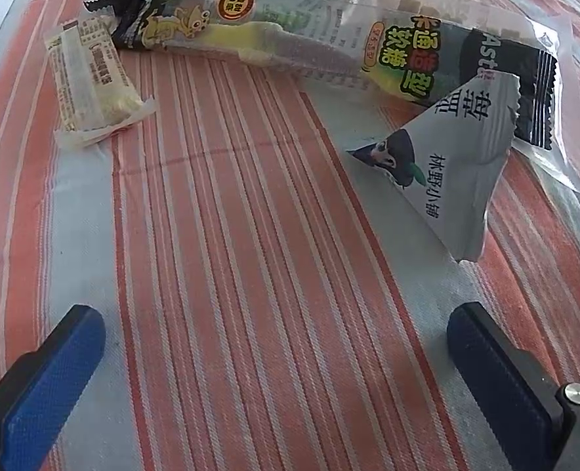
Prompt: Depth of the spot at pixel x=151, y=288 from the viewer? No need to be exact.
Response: Estimated at 118mm.

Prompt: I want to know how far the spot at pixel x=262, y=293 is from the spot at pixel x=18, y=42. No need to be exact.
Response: It's about 229mm.

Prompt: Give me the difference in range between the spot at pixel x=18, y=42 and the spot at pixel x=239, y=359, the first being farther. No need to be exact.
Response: Estimated 85mm.

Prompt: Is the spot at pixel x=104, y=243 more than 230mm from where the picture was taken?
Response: No.

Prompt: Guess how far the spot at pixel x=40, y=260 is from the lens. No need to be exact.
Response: Looks like 121mm.

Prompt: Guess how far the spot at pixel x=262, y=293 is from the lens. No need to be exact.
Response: The depth is 119mm.

